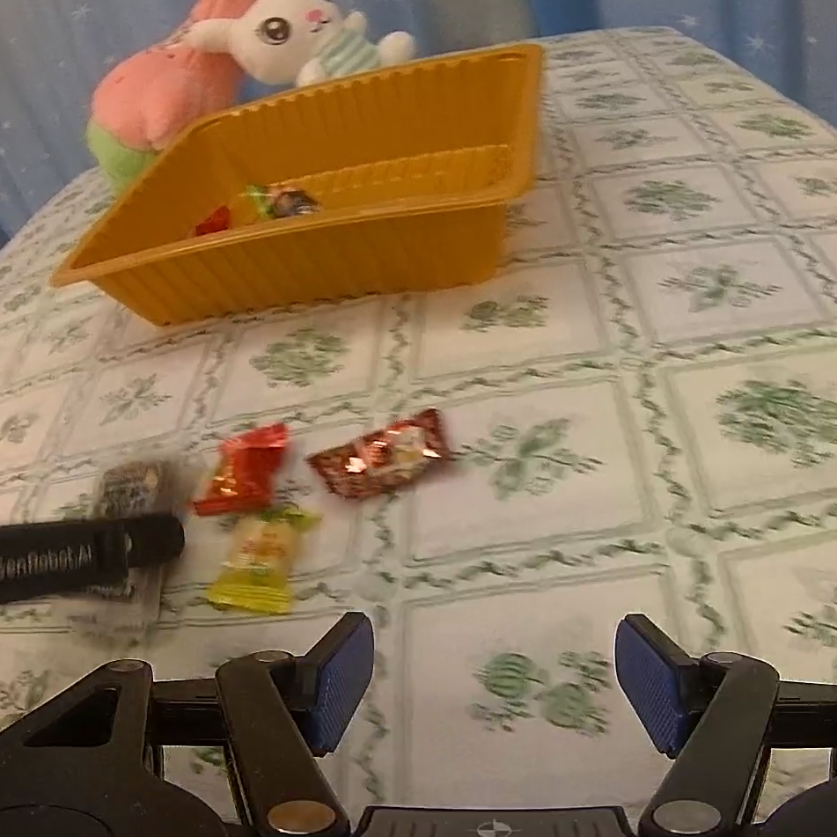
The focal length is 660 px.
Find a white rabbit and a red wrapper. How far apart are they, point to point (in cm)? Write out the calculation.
White rabbit: at (291, 37), depth: about 45.9 cm
Red wrapper: at (389, 458), depth: about 23.2 cm
Offset in the image plane: about 39.2 cm
Depth offset = 45.9 - 23.2 = 22.7 cm
Straight-line distance = sqrt(offset in the image plane^2 + depth offset^2) = sqrt(39.2^2 + 22.7^2) = 45.3 cm
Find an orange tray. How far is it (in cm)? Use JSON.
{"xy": [414, 157], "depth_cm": 41.9}
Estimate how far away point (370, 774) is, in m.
0.170
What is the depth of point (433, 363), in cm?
27.9
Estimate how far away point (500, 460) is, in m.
0.237
